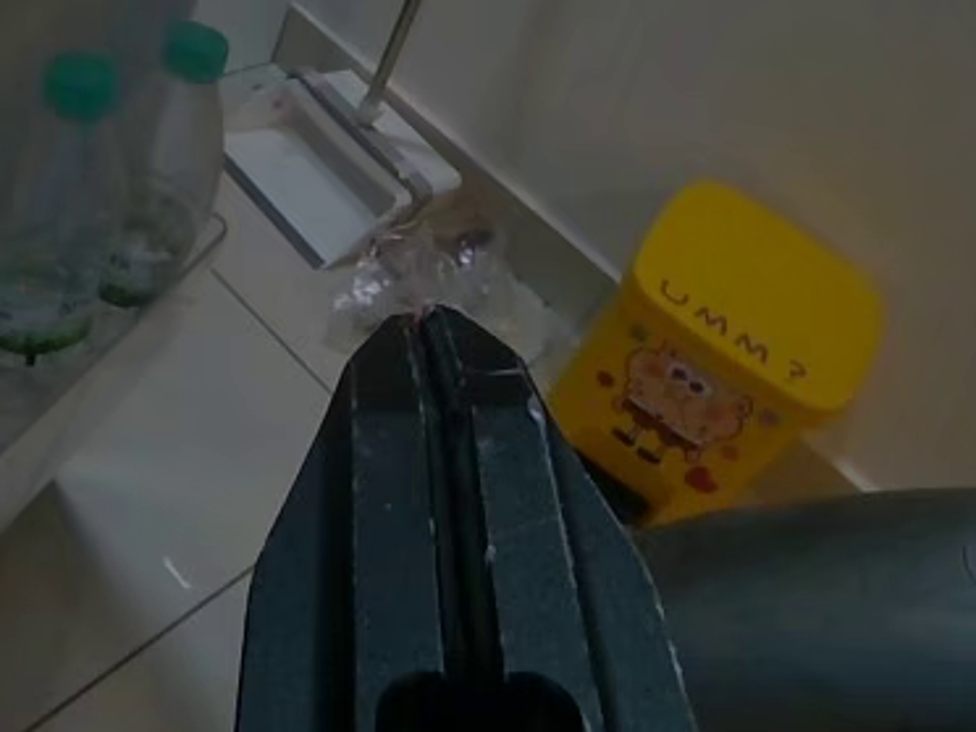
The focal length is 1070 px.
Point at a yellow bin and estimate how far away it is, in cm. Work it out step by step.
Pixel: (714, 360)
Edges: (604, 305), (813, 434)
Span in the image = sqrt((813 - 604)^2 + (434 - 305)^2) = 246 px
Physical span: about 19.1 cm
Distance from the camera = focal length * physical span / span in the image = 1070 * 19.1 / 246 = 83.1 cm
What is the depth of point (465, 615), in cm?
6.9
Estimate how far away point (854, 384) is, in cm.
84.5
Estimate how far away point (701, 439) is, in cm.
88.7
